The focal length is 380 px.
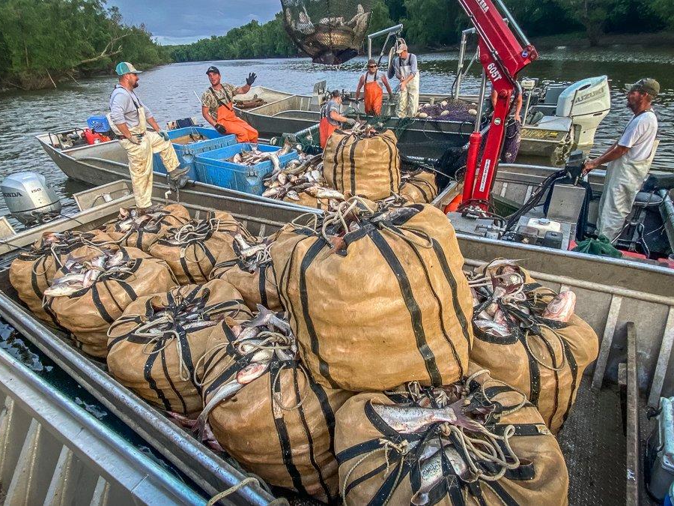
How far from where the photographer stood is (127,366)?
248cm

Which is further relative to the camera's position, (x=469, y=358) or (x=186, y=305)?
(x=186, y=305)

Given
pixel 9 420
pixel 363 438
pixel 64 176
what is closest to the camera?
pixel 363 438

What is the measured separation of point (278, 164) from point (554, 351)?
178 inches

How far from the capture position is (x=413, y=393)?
1.86m

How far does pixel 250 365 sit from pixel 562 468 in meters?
1.47

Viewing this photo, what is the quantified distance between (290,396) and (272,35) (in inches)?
2374

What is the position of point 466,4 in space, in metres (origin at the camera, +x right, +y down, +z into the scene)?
(1.31, -2.54, 3.98)

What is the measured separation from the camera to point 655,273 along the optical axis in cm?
273

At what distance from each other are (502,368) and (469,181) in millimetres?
3081

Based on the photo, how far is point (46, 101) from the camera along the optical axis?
80.6 feet

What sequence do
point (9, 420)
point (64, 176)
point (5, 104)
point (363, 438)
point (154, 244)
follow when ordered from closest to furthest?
point (363, 438) → point (9, 420) → point (154, 244) → point (64, 176) → point (5, 104)

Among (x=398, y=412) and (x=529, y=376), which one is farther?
(x=529, y=376)

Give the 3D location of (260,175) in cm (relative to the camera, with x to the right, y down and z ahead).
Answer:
(-110, -110, 539)

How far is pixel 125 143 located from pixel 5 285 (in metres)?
2.24

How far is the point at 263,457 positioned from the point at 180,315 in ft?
4.09

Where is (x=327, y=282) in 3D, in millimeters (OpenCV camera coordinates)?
(-45, 130, 1712)

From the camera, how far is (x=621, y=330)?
2.93m

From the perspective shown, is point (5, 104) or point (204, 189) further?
point (5, 104)

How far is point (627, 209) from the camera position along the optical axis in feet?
13.9

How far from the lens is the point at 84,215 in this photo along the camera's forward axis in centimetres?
503

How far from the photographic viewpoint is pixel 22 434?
2.00 m

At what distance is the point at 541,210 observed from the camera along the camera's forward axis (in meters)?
4.71
